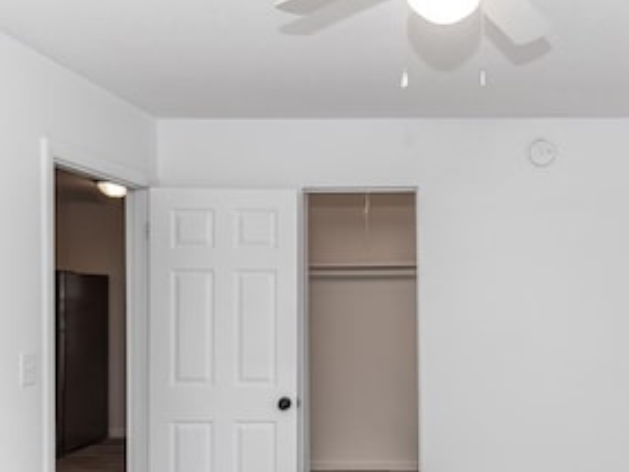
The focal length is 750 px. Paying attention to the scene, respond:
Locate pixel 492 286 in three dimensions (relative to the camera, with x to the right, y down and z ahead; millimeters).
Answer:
(968, 275, 3956)

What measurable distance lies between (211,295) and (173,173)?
731mm

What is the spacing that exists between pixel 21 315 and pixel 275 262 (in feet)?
4.39

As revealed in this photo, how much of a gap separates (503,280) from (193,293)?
1.64 metres

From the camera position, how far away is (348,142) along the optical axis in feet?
13.7

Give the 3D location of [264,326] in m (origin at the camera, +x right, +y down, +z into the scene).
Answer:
(-0.24, 0.48, 4.03)

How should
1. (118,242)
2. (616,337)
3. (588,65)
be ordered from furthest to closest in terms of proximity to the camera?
(118,242), (616,337), (588,65)

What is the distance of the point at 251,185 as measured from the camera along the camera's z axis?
14.0 ft

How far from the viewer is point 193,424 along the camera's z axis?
160 inches

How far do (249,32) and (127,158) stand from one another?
1341 mm

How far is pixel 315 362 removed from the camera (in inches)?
253

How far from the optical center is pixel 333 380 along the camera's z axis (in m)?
6.38

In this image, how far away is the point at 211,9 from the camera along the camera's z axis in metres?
2.67

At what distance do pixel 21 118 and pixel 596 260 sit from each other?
2736 millimetres

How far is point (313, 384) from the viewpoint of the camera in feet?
21.1

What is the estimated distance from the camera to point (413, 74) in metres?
3.26

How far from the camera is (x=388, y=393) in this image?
6267 millimetres

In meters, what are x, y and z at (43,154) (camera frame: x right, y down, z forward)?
(-1.03, -0.31, 3.24)

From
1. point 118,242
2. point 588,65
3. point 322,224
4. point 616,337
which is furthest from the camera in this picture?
point 118,242

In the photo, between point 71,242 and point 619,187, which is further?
point 71,242

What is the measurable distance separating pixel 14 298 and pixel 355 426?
384 cm

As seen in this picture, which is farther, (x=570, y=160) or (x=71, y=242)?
(x=71, y=242)

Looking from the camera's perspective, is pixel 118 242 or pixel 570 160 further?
pixel 118 242
